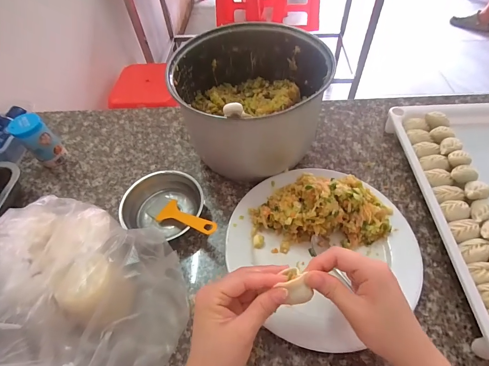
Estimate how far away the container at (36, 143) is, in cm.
50.3
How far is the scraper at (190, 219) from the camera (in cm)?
40.9
